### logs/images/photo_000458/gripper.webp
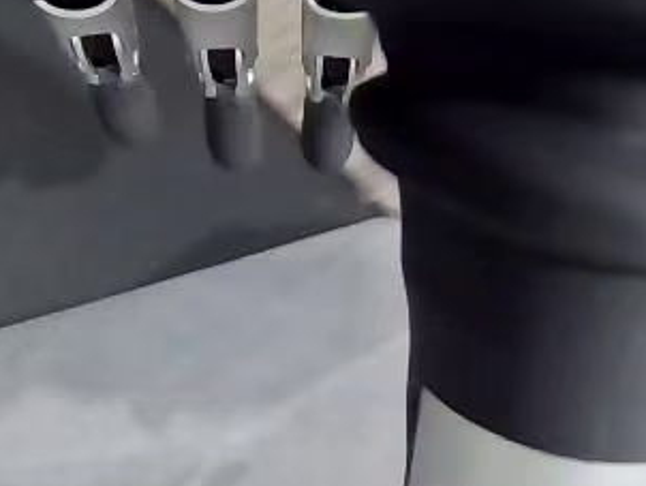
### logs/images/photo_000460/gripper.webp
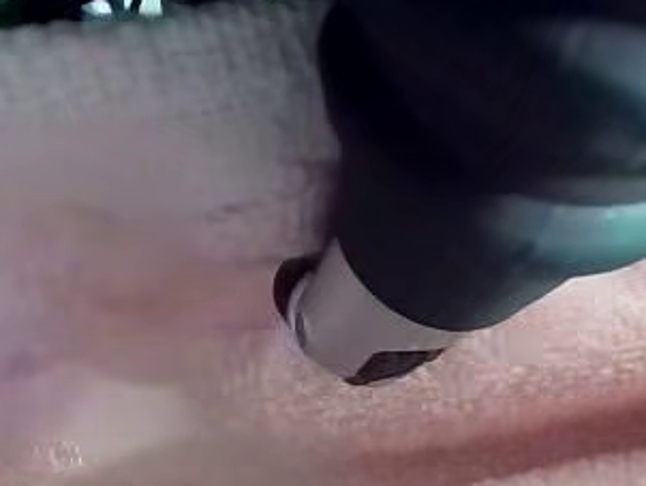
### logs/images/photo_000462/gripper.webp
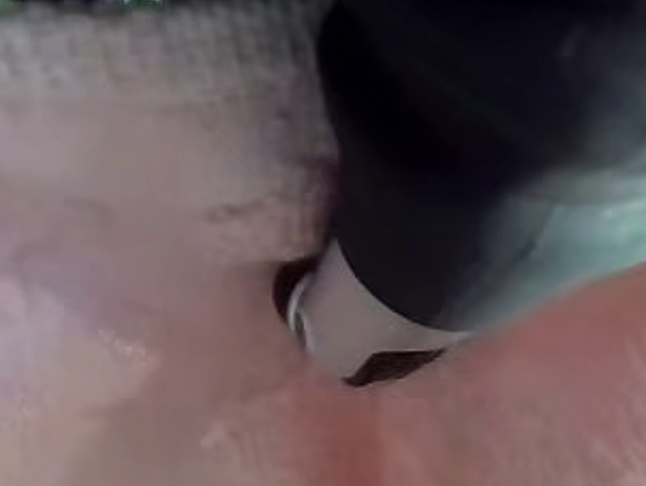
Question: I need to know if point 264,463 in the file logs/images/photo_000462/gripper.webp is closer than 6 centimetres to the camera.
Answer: no

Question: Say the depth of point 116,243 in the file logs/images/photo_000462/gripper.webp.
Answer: 13.7 centimetres

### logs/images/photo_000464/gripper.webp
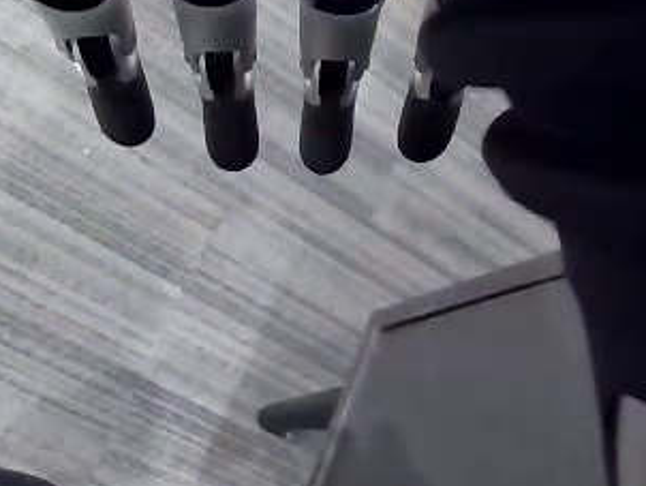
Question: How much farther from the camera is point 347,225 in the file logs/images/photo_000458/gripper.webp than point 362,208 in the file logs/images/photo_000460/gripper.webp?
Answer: 29.5 centimetres

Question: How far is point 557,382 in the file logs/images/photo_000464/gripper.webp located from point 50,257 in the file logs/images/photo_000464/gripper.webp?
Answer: 47.8 centimetres

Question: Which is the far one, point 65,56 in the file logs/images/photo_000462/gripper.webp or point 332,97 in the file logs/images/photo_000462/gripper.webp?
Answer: point 65,56 in the file logs/images/photo_000462/gripper.webp

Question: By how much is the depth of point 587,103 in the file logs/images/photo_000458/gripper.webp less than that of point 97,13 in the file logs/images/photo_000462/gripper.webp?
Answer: 6.5 centimetres

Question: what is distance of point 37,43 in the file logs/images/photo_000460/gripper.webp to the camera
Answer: 10.8 centimetres

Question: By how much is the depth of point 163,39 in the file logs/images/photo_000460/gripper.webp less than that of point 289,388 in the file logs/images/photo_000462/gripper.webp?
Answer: 3.0 centimetres

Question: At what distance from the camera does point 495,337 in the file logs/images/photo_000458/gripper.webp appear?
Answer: 6.0 centimetres

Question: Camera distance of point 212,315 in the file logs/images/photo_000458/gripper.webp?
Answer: 41.9 centimetres

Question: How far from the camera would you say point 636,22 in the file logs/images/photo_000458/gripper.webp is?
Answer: 4.3 centimetres

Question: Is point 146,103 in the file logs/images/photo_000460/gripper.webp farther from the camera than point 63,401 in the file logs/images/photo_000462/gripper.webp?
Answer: no

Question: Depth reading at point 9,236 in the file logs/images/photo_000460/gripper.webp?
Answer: 13.4 centimetres

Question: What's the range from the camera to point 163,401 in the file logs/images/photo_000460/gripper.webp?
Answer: 13.5 centimetres

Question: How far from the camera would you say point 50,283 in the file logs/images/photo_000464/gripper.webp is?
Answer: 59.6 centimetres

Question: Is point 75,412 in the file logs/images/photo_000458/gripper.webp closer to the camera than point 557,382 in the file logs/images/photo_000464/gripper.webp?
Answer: no

